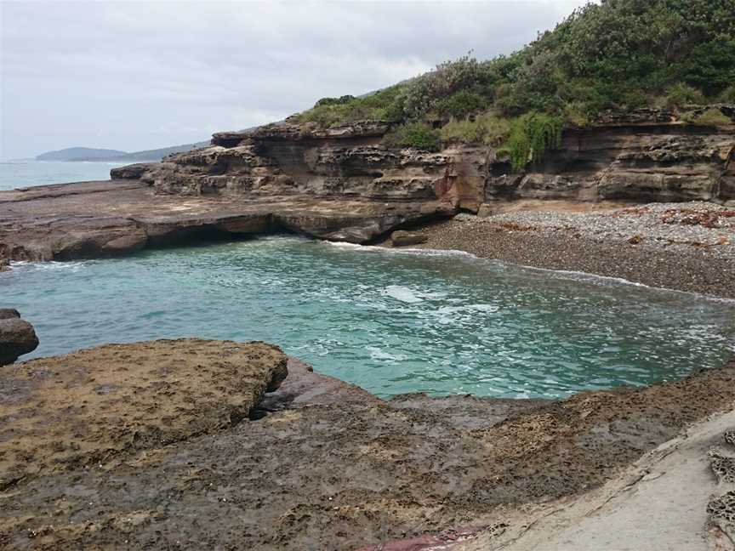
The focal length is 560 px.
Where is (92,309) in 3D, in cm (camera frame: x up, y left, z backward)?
(-106, 848, -1722)

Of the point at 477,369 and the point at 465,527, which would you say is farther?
the point at 477,369

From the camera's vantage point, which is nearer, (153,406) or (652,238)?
(153,406)

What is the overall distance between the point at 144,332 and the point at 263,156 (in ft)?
83.7

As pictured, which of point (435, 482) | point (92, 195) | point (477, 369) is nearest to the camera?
point (435, 482)

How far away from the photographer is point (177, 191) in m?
39.5

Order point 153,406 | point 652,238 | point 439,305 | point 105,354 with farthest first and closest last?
1. point 652,238
2. point 439,305
3. point 105,354
4. point 153,406

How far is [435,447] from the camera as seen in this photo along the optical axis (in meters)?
6.40

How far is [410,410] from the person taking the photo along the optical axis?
761 cm

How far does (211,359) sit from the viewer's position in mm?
8500

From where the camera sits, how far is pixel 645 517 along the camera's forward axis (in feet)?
13.2

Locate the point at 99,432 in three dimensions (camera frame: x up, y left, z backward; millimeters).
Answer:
(-1777, 3029, -6324)

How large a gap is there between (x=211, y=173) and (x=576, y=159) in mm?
24201

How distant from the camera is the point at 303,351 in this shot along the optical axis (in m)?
13.2

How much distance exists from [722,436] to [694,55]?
28.6 meters

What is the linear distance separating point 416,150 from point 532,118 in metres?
6.41

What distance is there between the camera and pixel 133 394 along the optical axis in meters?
7.23

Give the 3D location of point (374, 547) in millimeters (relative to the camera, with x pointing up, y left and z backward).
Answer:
(-2224, -59, -4570)

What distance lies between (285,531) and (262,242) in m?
25.7

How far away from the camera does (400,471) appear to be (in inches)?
231

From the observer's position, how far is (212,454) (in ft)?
20.1

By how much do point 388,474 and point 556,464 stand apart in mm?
1773

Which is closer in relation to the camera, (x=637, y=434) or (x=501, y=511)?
(x=501, y=511)
